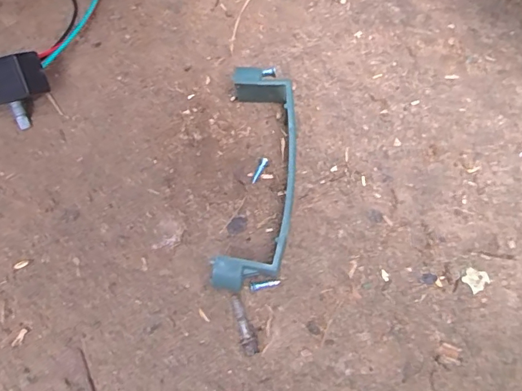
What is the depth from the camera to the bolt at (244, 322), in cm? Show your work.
Edge pixels: (237, 293), (251, 356)
True size across the view ≈ 3.2 cm
Size in the image = sqrt((251 - 237)^2 + (356 - 293)^2) = 65 px
Focal length ≈ 450 px
Distance from the camera = focal length * true size / size in the image = 450 * 3.2 / 65 = 22.2 cm
